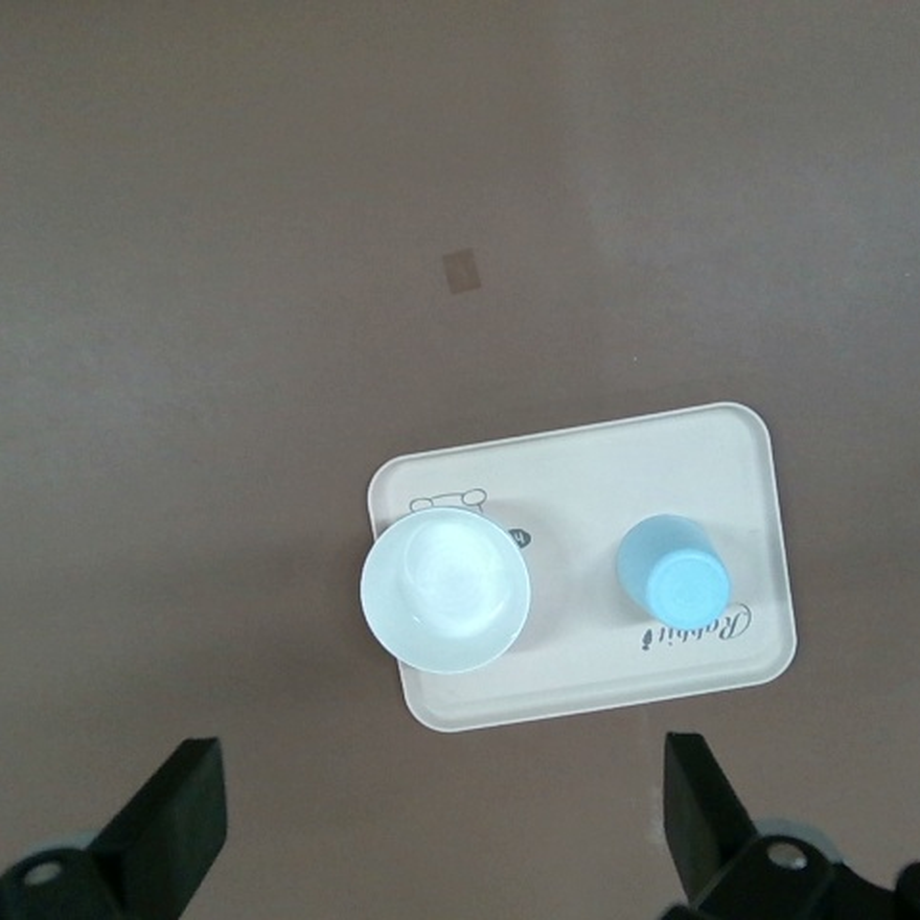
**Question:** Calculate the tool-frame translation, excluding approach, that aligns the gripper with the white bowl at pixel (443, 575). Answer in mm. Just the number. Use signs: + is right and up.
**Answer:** (-29, -54)

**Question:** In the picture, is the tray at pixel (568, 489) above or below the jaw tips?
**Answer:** above

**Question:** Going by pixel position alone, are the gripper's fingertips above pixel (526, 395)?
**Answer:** no

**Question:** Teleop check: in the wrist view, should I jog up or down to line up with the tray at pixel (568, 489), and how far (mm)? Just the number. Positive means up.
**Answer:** 10

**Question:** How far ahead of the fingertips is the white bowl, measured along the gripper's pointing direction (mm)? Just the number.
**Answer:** 397

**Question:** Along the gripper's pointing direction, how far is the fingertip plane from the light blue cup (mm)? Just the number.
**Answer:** 318

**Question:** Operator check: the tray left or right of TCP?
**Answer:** right

